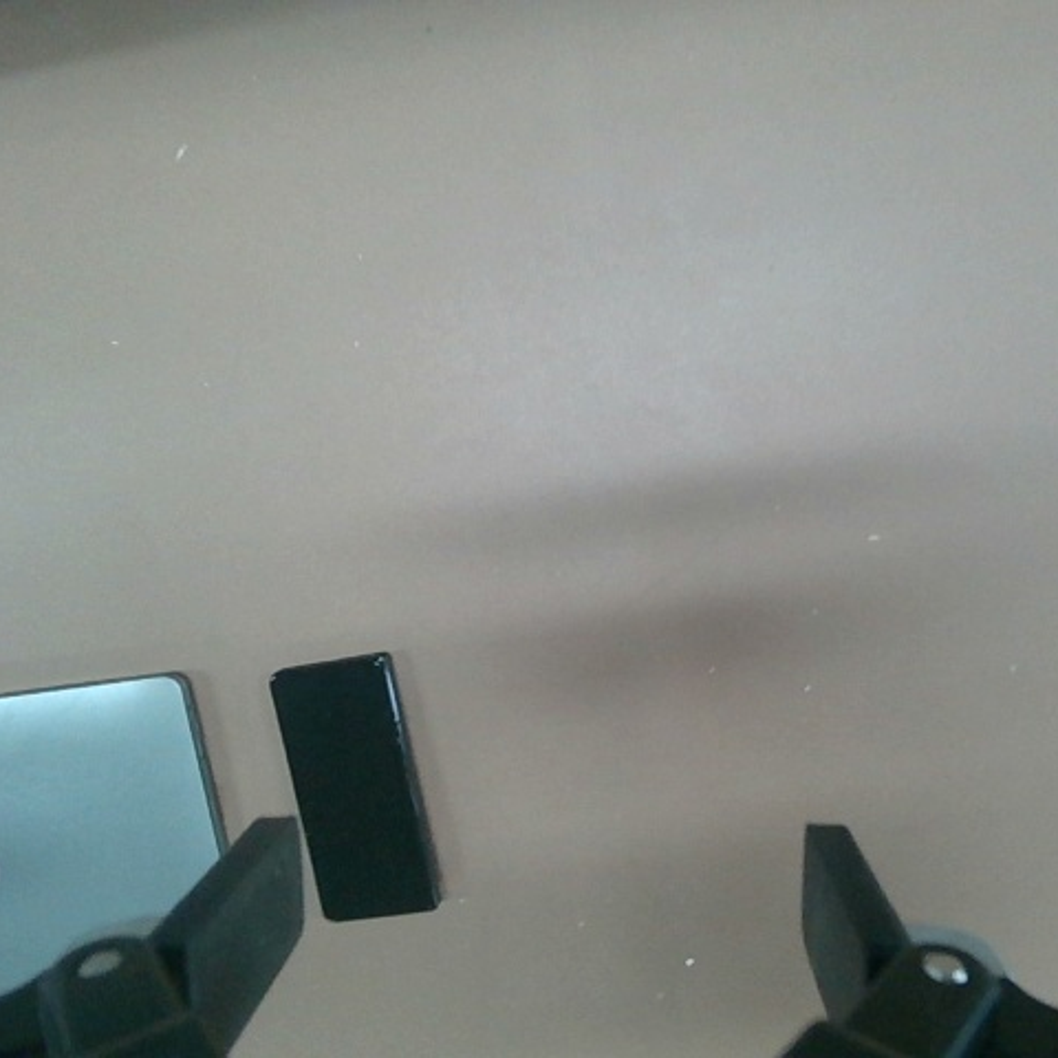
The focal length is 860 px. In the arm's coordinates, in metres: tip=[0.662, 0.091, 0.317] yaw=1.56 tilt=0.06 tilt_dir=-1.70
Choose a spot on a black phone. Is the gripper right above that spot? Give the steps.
Black phone: pixel (336, 706)
Spot straight below the gripper: (628, 577)
Gap right in the image ≈ -0.169 m
Gap up in the image ≈ -0.075 m
Image right, in the arm's axes = (cos(yaw), sin(yaw)) = (cos(1.56), sin(1.56)) = (0.011, 1.000)
Image up, in the arm's axes = (-sin(yaw), cos(yaw)) = (-1.000, 0.011)
Move = gap right × image right + gap up × image up = -0.169 × (0.011, 1.000) + (-0.075) × (-1.000, 0.011) = (0.073, -0.170) m
Goal = tip + move = (0.662, 0.091) + (0.073, -0.170) = (0.735, -0.079) m
Distance to move = √(0.073² + (-0.170)²) = 0.185 m
Lined up (within 0.02 m)? 0.185 ≥ 0.02, so no
